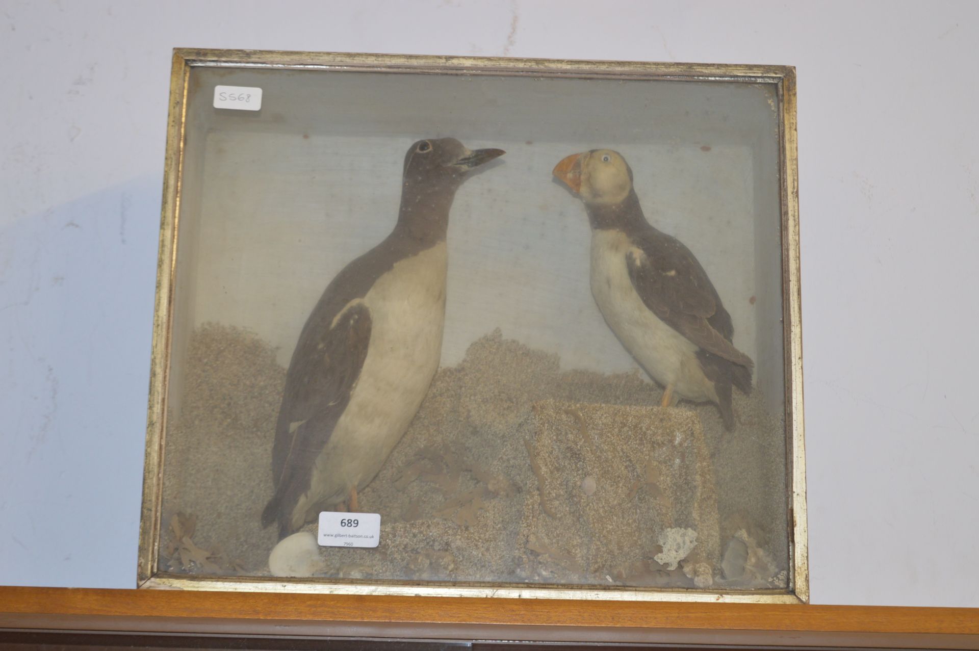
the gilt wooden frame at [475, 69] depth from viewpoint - 0.833 m
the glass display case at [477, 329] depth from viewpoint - 0.811 m
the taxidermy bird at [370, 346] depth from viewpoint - 0.804 m
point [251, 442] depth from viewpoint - 0.800 m
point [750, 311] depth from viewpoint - 0.819 m
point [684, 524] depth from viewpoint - 0.785 m
